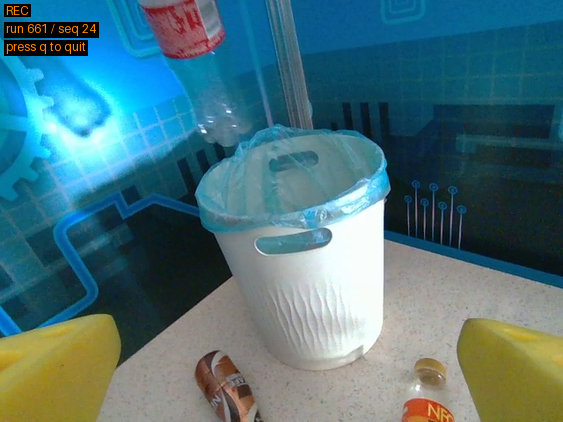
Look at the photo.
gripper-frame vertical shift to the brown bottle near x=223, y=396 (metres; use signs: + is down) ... 0.371
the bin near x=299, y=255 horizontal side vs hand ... right
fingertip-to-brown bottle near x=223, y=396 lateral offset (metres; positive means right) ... -0.086
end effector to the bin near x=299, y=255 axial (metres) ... 0.266
